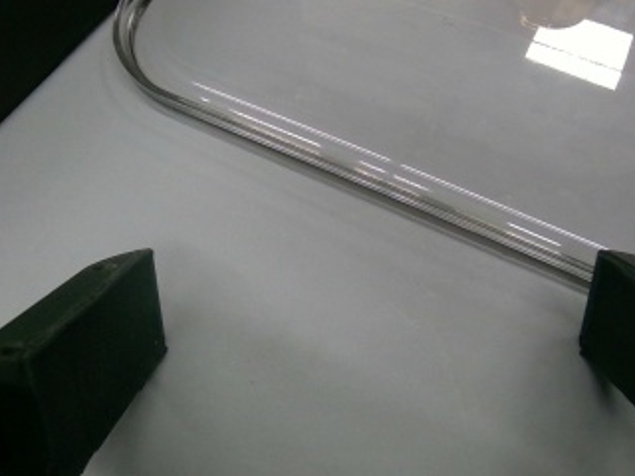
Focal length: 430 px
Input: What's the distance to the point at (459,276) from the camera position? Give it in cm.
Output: 14.2
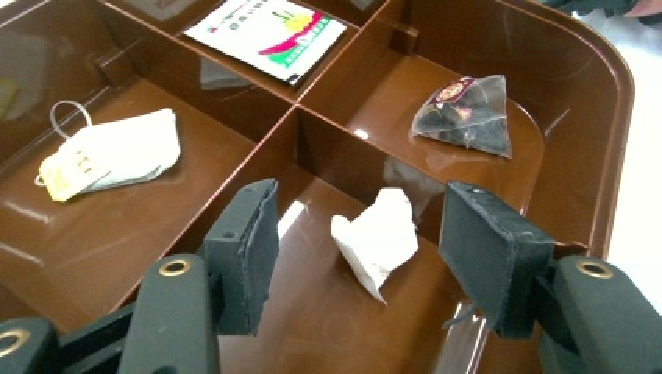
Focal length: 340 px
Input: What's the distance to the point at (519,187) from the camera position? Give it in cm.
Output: 19.3
